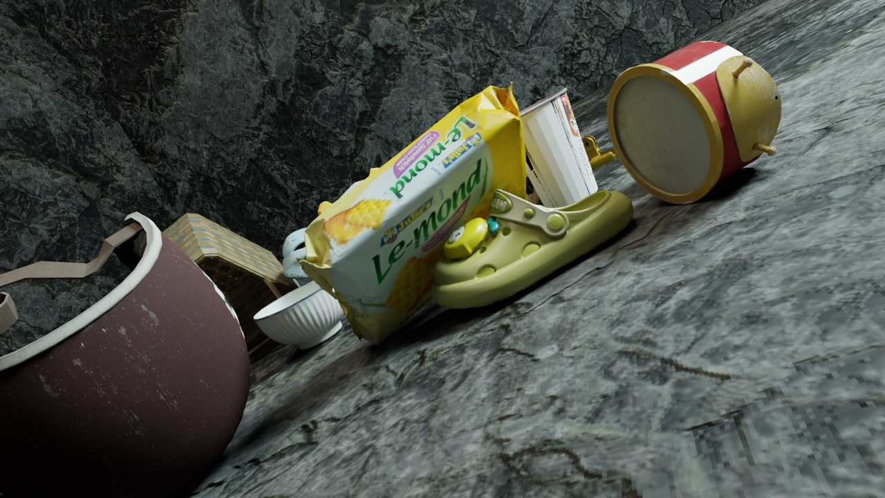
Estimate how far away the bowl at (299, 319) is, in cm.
77.9
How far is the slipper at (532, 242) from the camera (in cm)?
54.7
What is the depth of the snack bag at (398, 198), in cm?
58.9
